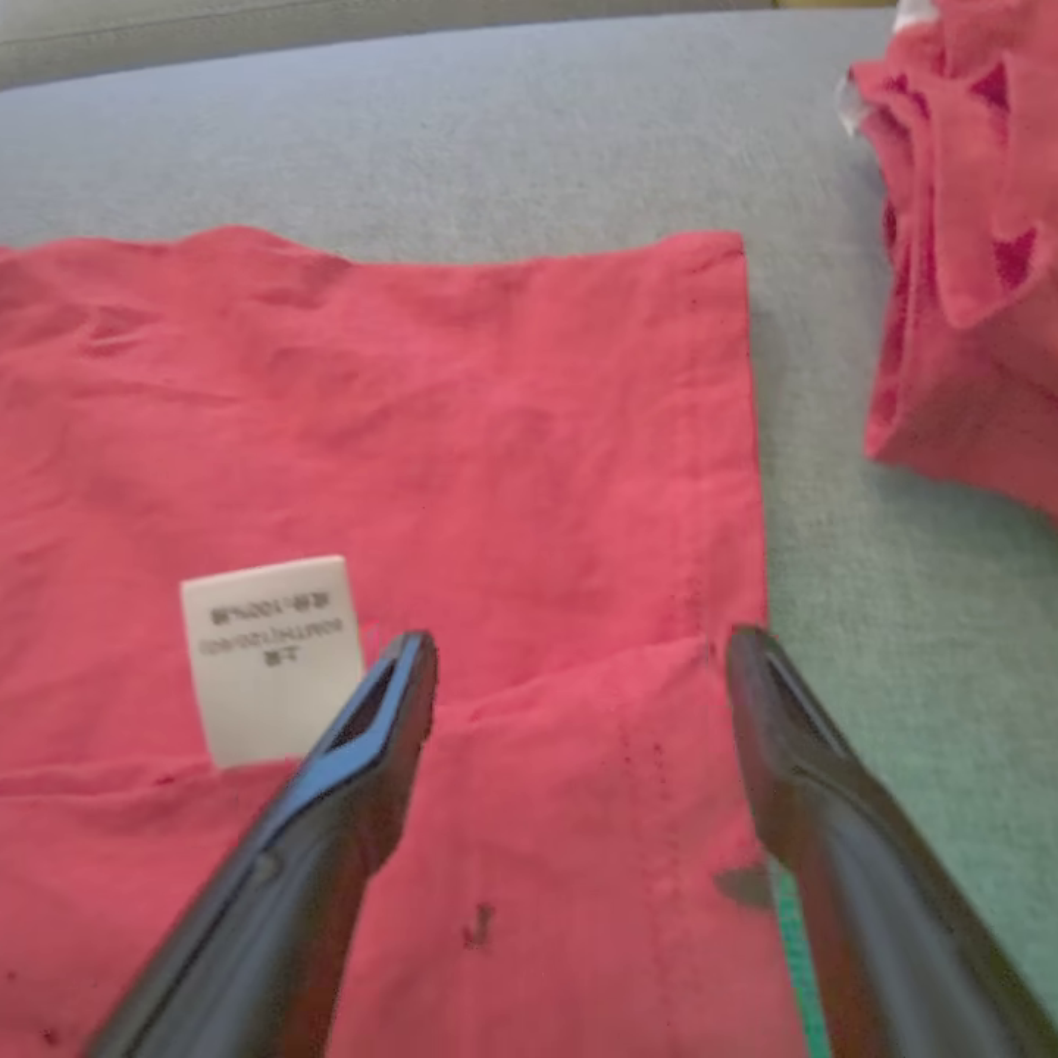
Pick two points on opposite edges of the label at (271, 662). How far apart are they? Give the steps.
True span ~ 2.6 cm
Edges: (193, 676), (359, 647)
Span in pixels = sqrt((359 - 193)**2 + (676 - 647)**2) = 169 px
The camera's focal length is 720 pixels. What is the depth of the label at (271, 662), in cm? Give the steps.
Depth = focal length * true span / span in pixels = 720 * 2.6 / 169 = 11.1 cm
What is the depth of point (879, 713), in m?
0.131
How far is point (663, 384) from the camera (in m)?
0.160
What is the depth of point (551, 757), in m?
0.110
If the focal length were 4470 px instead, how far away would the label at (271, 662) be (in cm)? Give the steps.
Depth = focal length * true span / span in pixels = 4470 * 2.6 / 169 = 68.8 cm
